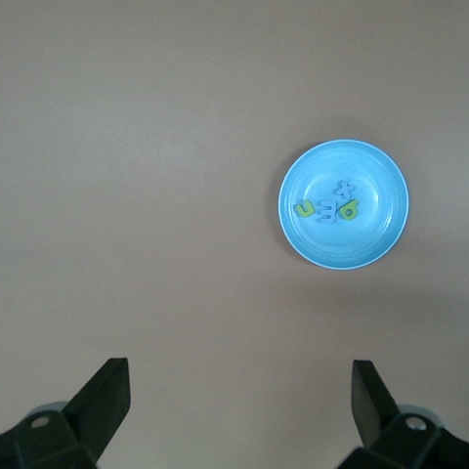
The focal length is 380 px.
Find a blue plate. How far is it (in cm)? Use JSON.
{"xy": [344, 192], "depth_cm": 59.7}
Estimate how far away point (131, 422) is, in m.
0.670
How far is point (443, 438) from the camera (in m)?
0.102
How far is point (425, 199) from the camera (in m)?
0.604
